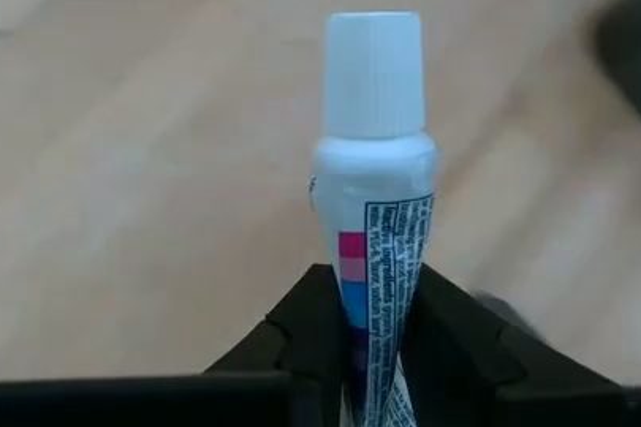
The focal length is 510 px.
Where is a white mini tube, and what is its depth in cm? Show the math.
Pixel: (375, 154)
Edges: (324, 235), (427, 239)
Size in pixels = √((427 - 324)² + (239 - 235)²) = 103 px
True size ≈ 1.7 cm
Depth = focal length × true size / size in pixels = 510 × 1.7 / 103 = 8.4 cm
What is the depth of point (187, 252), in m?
0.242
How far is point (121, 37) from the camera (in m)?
0.234
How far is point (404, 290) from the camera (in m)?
0.084
